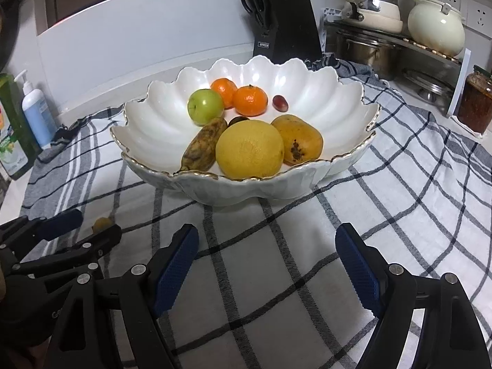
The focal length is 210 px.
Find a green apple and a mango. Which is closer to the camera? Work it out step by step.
Green apple: pixel (206, 105), depth ≈ 24.9 cm
Mango: pixel (298, 139), depth ≈ 18.9 cm
Compare the depths: 18.9 < 24.9
Answer: mango
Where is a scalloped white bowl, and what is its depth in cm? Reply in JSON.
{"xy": [153, 124], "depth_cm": 23.8}
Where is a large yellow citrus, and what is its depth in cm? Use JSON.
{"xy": [250, 150], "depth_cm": 16.1}
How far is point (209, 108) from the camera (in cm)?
25.1
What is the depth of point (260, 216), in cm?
17.9
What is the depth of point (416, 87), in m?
0.468
